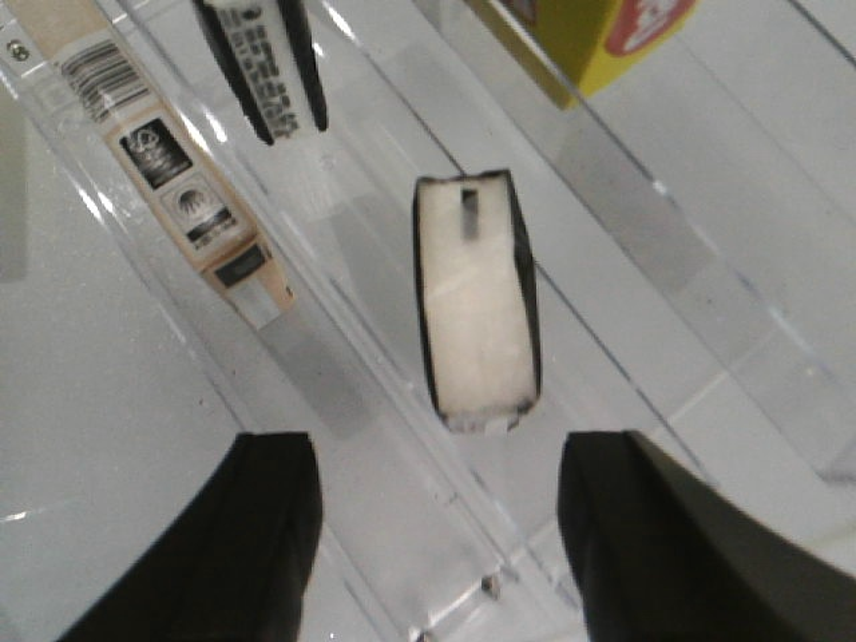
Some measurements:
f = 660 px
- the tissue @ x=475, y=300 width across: 2.8 cm
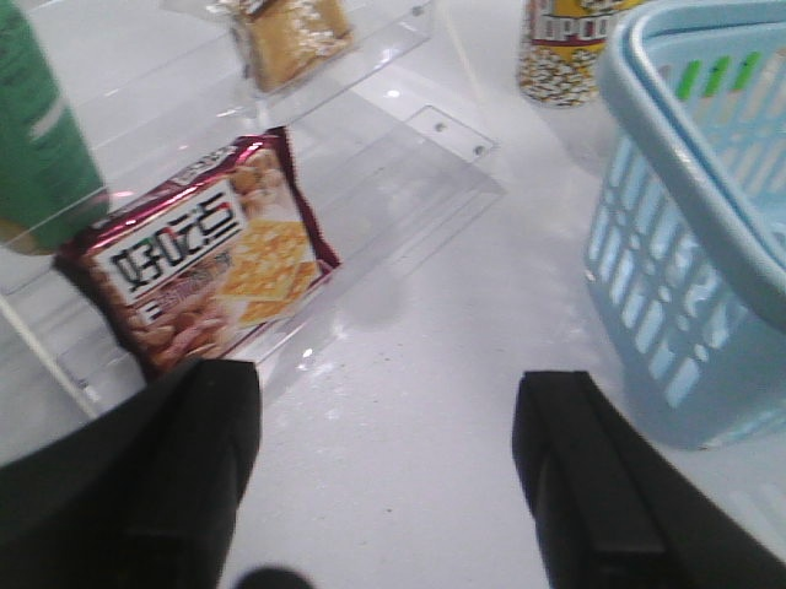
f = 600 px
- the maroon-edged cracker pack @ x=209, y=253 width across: 13.8 cm
